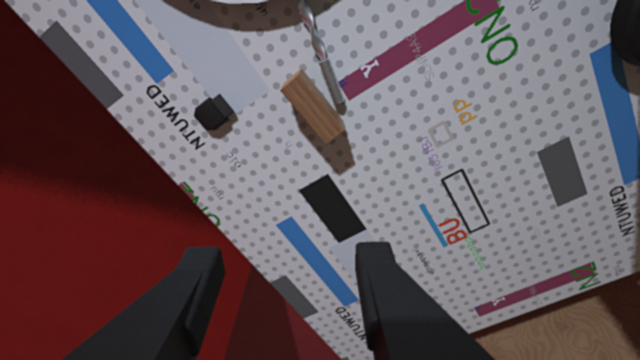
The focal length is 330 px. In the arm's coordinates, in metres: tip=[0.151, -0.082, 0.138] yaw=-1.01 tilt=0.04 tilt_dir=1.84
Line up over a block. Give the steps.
Block: pixel (313, 106)
Where the gripper would land: (313, 104)
Error right in the image ~ 0.000 m
Error up in the image ~ -0.001 m
Image right, in the arm's axes = (cos(yaw), sin(yaw)) = (cos(-1.01), sin(-1.01)) = (0.532, -0.847)
Image up, in the arm's axes = (-sin(yaw), cos(yaw)) = (0.847, 0.532)
Move = error right * image right + error up * image up = 0.000 * (0.532, -0.847) + (-0.001) * (0.847, 0.532) = (-0.001, -0.001) m
New position = tip + move = (0.151, -0.082) + (-0.001, -0.001) = (0.150, -0.083) m
Distance to move = sqrt((-0.001)**2 + (-0.001)**2) = 0.001 m
Lined up to begin with (within 0.02 m)? 0.001 < 0.02, so yes
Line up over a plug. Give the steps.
Plug: pixel (213, 112)
Where the gripper would land: (313, 104)
Error right in the image ~ -0.091 m
Error up in the image ~ -0.010 m
Image right, in the arm's axes = (cos(yaw), sin(yaw)) = (cos(-1.01), sin(-1.01)) = (0.532, -0.847)
Image up, in the arm's axes = (-sin(yaw), cos(yaw)) = (0.847, 0.532)
Move = error right * image right + error up * image up = -0.091 * (0.532, -0.847) + (-0.010) * (0.847, 0.532) = (-0.057, 0.072) m
New position = tip + move = (0.151, -0.082) + (-0.057, 0.072) = (0.094, -0.010) m
Distance to move = sqrt((-0.057)**2 + 0.072**2) = 0.092 m
Lined up to begin with (within 0.02 m)? 0.092 >= 0.02, so no
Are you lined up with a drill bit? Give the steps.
Drill bit: pixel (321, 53)
Where the gripper would land: (313, 104)
Error right in the image ~ 0.007 m
Error up in the image ~ 0.037 m
Image right, in the arm's axes = (cos(yaw), sin(yaw)) = (cos(-1.01), sin(-1.01)) = (0.532, -0.847)
Image up, in the arm's axes = (-sin(yaw), cos(yaw)) = (0.847, 0.532)
Move = error right * image right + error up * image up = 0.007 * (0.532, -0.847) + 0.037 * (0.847, 0.532) = (0.035, 0.014) m
New position = tip + move = (0.151, -0.082) + (0.035, 0.014) = (0.186, -0.068) m
Distance to move = sqrt(0.035**2 + 0.014**2) = 0.038 m
Lined up (within 0.02 m)? 0.038 >= 0.02, so no
